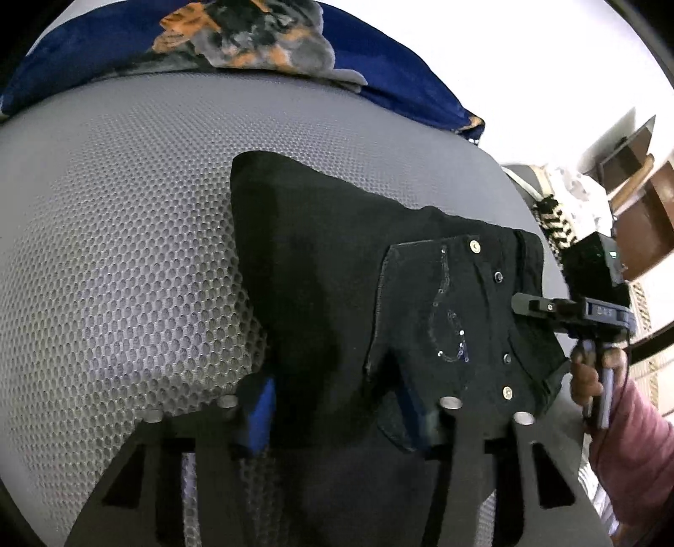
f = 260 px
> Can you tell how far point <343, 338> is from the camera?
11.5 cm
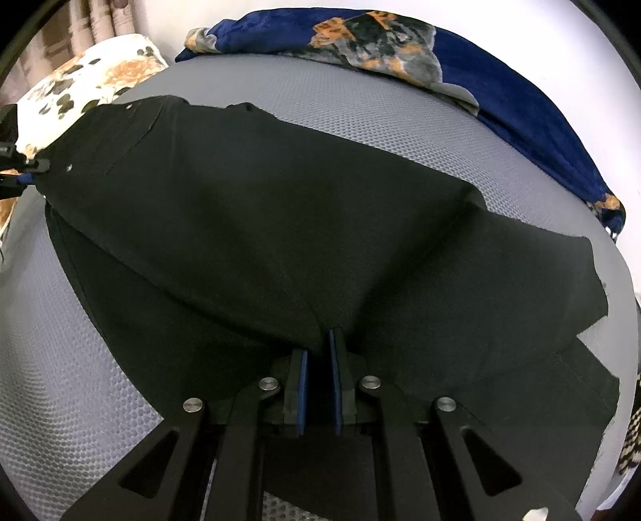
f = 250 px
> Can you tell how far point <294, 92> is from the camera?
24.8 cm
